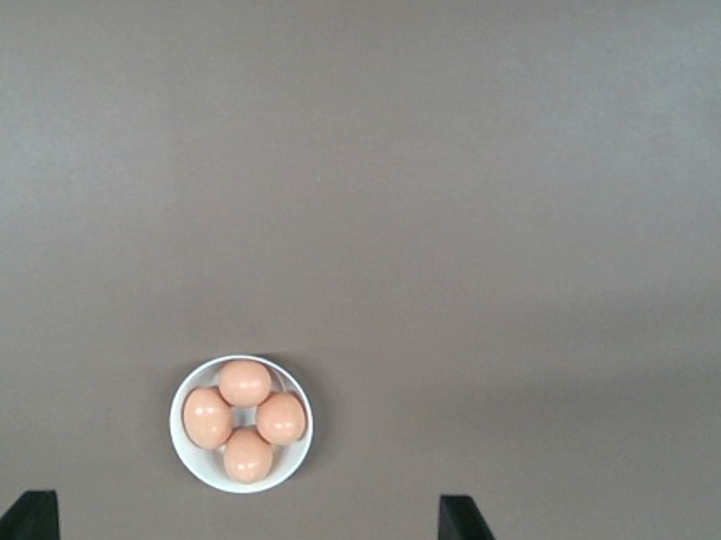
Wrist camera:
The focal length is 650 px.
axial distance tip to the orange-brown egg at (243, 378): 358mm.
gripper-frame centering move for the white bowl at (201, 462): 67mm to the left / 145mm down.
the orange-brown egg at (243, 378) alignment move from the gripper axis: 29mm to the left / 67mm down.
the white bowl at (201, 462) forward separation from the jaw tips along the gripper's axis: 373mm.
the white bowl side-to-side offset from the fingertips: 67mm to the left.
